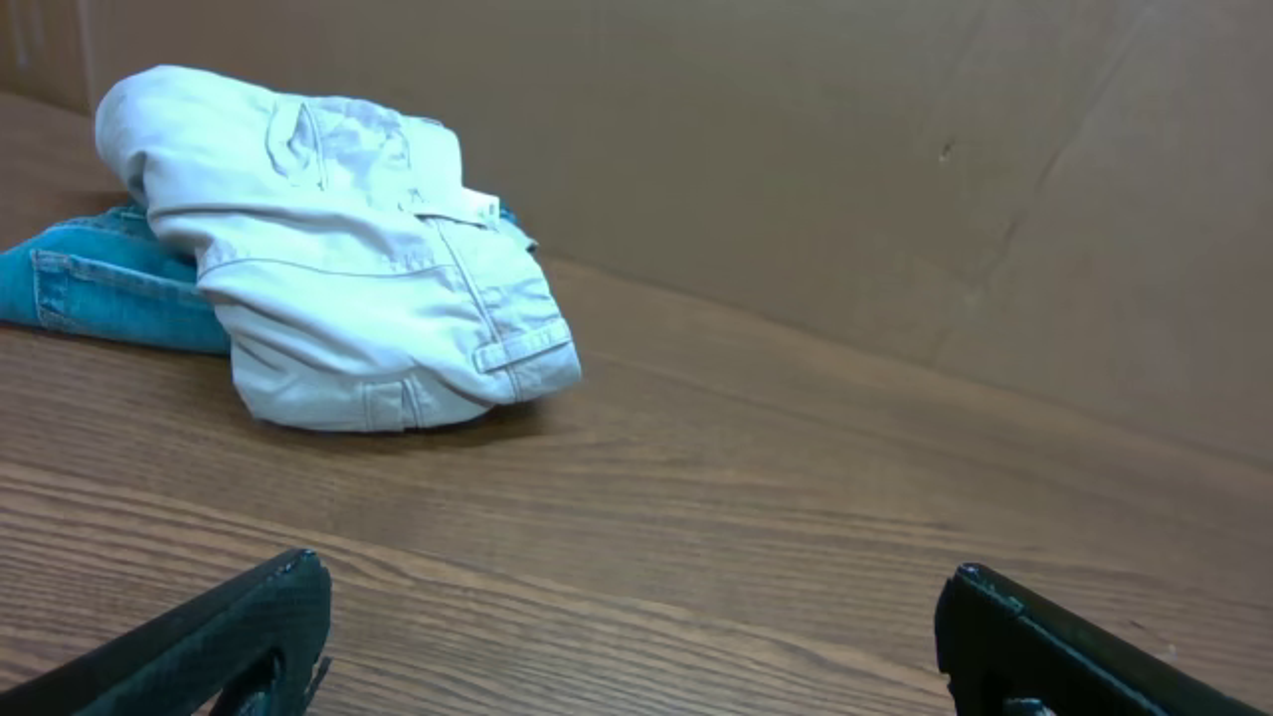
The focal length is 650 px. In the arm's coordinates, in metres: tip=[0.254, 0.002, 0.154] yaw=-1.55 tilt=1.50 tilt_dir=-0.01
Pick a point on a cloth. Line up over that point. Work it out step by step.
Cloth: pixel (372, 285)
Going straight down, the gripper lands: below the picture
Error right in the picture ≈ -0.107 m
Error up in the picture ≈ 0.227 m
Picture right, in the arm's axes = (cos(yaw), sin(yaw)) = (cos(-1.55), sin(-1.55)) = (0.021, -1.000)
Picture up, in the arm's axes = (-sin(yaw), cos(yaw)) = (1.000, 0.021)
Move = error right × picture right + error up × picture up = -0.107 × (0.021, -1.000) + 0.227 × (1.000, 0.021) = (0.225, 0.112) m
New position = tip + move = (0.254, 0.002) + (0.225, 0.112) = (0.479, 0.114) m
Distance to move = √(0.225² + 0.112²) = 0.251 m
Lined up before moving (within 0.02 m)? 0.251 ≥ 0.02, so no
